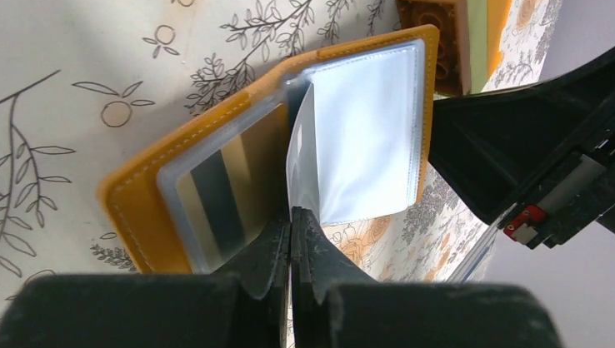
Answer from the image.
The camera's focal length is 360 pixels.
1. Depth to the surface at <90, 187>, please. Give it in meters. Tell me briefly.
0.107 metres.
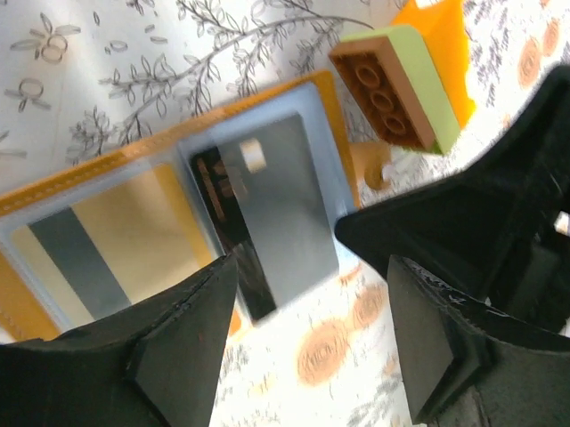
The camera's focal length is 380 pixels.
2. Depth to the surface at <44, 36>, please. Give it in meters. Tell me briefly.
0.126 metres.
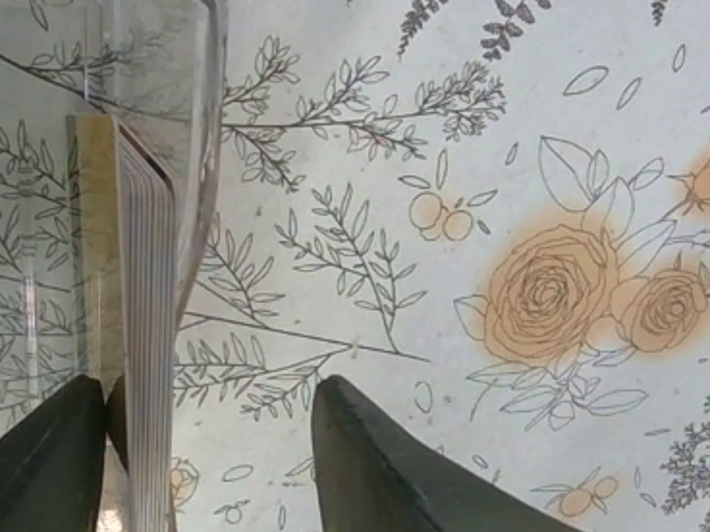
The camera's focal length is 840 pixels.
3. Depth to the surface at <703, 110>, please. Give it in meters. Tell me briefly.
0.235 metres.
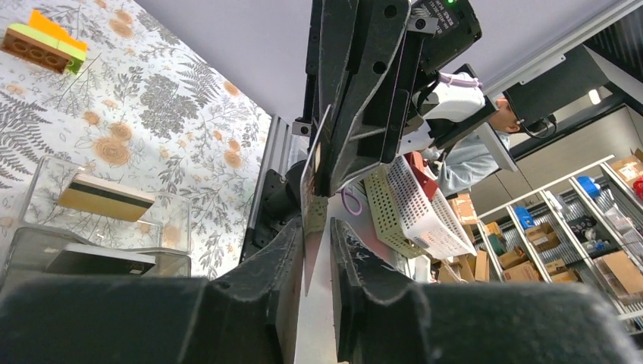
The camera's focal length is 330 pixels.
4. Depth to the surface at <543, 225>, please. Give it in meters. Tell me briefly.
3.744 metres.
